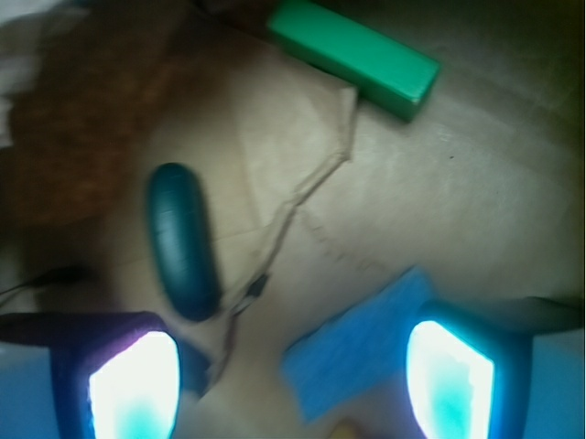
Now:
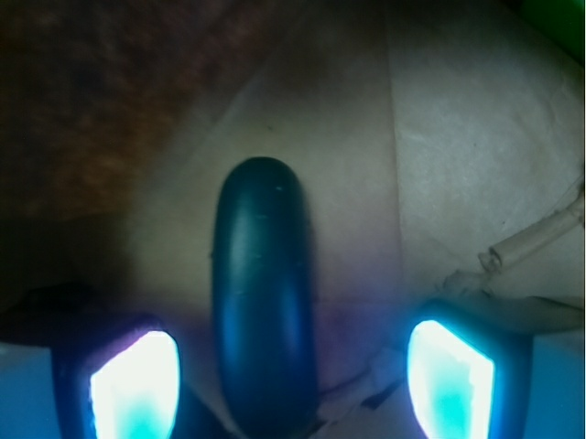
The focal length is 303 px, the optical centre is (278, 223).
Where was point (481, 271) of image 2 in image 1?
[298, 199]
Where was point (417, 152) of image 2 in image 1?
[253, 143]
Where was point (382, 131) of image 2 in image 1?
[233, 136]
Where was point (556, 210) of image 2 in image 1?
[330, 155]
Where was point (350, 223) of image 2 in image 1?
[227, 190]
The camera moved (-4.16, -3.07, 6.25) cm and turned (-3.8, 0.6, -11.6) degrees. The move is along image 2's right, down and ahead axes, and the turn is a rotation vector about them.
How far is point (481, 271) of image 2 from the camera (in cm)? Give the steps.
Match in image 1: (298, 199)
Lens distortion: too large to triangulate
Depth by eye ≈ 7.5 cm
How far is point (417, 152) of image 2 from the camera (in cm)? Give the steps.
Match in image 1: (253, 143)
Lens distortion: small
With the camera's turn undone = (253, 143) rotated by (3.8, -0.6, 11.6) degrees = (268, 117)
Shift in x = 268 − 417 = -149 px
Pixels from centre = 268 − 278 = -10 px
Depth = (focal length × move right − pixels from centre × move ahead) ÷ shift = (303 × (-4.16) − (-10) × 6.25) ÷ (-149) = (-1260.48 − (-62.5)) ÷ (-149) = -1197.98 ÷ (-149) = 8.0 cm
